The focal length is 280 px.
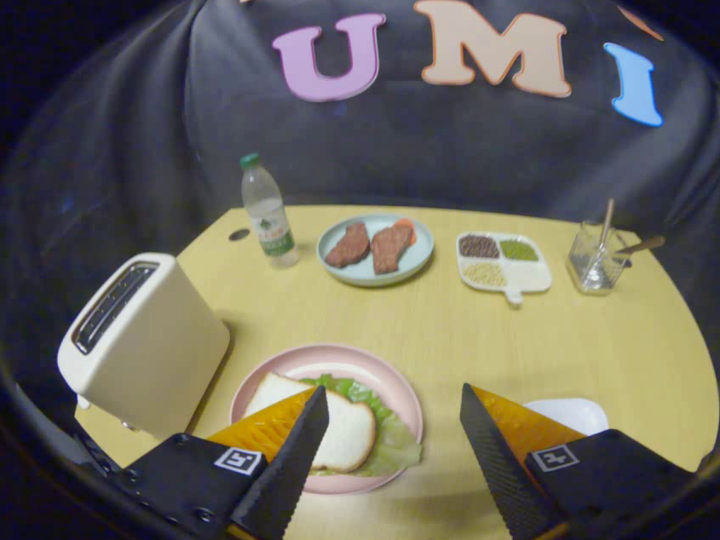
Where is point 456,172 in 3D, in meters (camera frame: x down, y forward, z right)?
(-0.283, 0.627, 0.230)

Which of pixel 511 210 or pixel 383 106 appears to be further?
pixel 511 210

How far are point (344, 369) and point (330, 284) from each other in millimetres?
188

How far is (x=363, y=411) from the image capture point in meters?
0.25

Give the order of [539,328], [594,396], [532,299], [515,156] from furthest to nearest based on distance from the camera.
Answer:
1. [515,156]
2. [532,299]
3. [539,328]
4. [594,396]

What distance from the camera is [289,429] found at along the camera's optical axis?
9.3 centimetres

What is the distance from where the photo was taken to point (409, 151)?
2.056ft

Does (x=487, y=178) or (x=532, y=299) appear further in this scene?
(x=487, y=178)

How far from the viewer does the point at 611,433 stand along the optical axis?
0.05m

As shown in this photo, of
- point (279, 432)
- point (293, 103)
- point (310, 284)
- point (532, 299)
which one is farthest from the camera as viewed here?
point (293, 103)

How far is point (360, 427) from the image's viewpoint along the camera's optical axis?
0.779 ft

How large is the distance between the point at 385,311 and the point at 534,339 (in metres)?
0.22

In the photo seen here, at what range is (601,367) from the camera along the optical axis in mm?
248

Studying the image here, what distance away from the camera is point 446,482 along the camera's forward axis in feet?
0.61

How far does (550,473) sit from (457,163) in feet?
2.30

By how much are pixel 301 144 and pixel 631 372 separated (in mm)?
904

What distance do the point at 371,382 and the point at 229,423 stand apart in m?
0.19

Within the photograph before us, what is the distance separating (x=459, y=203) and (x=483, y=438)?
69.0 centimetres

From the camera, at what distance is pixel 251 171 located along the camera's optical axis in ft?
1.28

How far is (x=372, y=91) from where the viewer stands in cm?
53.9

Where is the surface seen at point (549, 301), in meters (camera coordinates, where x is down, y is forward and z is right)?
(0.054, 0.366, 0.296)

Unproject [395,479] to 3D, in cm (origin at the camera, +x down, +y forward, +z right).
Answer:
(23.5, 19.7, 2.4)

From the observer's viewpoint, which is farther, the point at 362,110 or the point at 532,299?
the point at 362,110
